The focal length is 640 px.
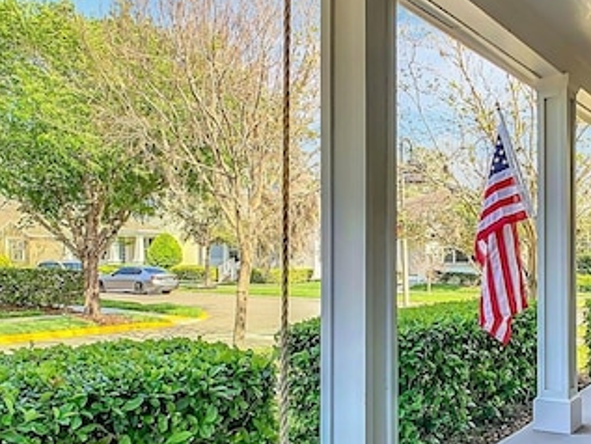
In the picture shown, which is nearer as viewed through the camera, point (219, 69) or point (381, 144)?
point (381, 144)

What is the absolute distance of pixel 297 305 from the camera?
3.68 m

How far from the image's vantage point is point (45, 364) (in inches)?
87.0

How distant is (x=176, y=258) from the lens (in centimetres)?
321

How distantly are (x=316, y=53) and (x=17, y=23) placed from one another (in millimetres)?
1945

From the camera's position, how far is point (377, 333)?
235 cm

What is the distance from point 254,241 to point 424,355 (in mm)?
1248

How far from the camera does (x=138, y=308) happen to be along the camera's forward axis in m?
2.93

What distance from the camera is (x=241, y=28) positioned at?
165 inches

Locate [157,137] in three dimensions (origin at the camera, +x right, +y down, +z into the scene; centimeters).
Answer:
(-67, -42, 348)

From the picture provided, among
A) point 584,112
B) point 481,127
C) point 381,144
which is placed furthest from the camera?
point 481,127

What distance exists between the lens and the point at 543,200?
167 inches

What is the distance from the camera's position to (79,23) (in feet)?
10.7

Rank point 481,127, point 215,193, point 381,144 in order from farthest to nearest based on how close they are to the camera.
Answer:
point 481,127 > point 215,193 > point 381,144

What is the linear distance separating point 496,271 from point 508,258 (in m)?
0.10

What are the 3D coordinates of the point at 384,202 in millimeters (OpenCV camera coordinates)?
(348, -73, 2421)

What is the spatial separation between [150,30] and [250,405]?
218cm

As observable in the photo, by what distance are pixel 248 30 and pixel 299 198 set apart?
42.8 inches

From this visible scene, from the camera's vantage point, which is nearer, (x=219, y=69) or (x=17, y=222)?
(x=17, y=222)

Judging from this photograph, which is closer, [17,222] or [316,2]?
[17,222]

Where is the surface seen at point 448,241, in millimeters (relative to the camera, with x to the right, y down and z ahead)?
(1657, 210, 6713)

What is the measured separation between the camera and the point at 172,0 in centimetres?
387

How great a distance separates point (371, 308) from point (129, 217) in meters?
1.32
